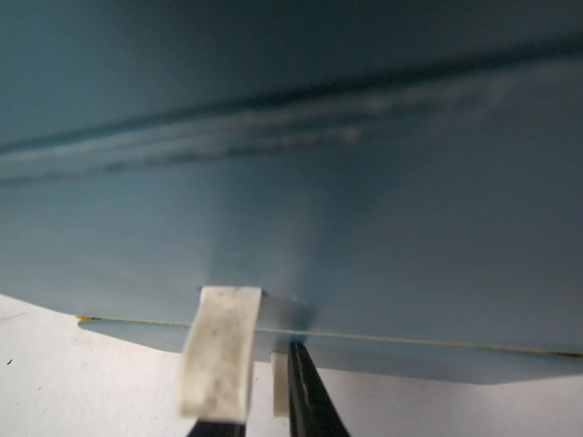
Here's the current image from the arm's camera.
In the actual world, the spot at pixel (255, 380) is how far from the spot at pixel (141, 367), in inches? ~3.2 inches
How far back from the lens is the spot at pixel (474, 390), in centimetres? 12.9 centimetres, roughly.
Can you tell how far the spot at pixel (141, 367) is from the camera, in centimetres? Estimated at 15.6 centimetres.
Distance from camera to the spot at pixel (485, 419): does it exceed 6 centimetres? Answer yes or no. yes
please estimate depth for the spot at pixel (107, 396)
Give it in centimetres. 14.9 centimetres, roughly.
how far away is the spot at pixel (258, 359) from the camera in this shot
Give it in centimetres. It's about 12.9 centimetres away.
